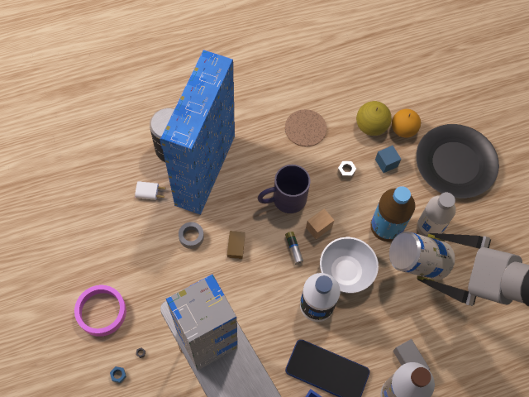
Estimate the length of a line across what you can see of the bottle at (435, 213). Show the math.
Real size ≈ 5.3 cm
Edge pixels: (425, 207), (449, 222)
Size in pixels = sqrt((449 - 425)^2 + (222 - 207)^2) = 28 px
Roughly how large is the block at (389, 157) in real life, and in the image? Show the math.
Real size ≈ 4.6 cm
Edge pixels: (377, 164), (397, 154)
Size in pixels = sqrt((397 - 377)^2 + (164 - 154)^2) = 22 px
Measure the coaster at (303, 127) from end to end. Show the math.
Real size ≈ 8.7 cm
Edge pixels: (285, 127), (326, 127)
Size in pixels = 326 - 285 = 41 px
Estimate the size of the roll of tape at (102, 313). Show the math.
Real size ≈ 9.7 cm
Edge pixels: (86, 289), (114, 331)
Size in pixels = sqrt((114 - 86)^2 + (331 - 289)^2) = 50 px
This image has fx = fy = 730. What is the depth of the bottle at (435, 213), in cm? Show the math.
Distance = focal length * real size / size in pixels = 730 * 5.3 / 28 = 138.2 cm
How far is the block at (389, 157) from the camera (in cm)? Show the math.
Distance = focal length * real size / size in pixels = 730 * 4.6 / 22 = 152.6 cm
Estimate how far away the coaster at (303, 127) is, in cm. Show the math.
Distance = focal length * real size / size in pixels = 730 * 8.7 / 41 = 154.9 cm
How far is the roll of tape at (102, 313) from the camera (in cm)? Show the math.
Distance = focal length * real size / size in pixels = 730 * 9.7 / 50 = 141.6 cm
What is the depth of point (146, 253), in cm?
145.1
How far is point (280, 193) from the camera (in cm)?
142.5
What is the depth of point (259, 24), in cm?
168.8
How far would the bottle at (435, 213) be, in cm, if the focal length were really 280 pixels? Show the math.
Distance = focal length * real size / size in pixels = 280 * 5.3 / 28 = 53.0 cm
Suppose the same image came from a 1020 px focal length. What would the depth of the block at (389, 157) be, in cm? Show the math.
Distance = focal length * real size / size in pixels = 1020 * 4.6 / 22 = 213.3 cm
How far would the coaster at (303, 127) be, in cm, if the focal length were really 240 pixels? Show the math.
Distance = focal length * real size / size in pixels = 240 * 8.7 / 41 = 50.9 cm
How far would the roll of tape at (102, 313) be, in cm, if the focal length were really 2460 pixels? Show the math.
Distance = focal length * real size / size in pixels = 2460 * 9.7 / 50 = 477.2 cm
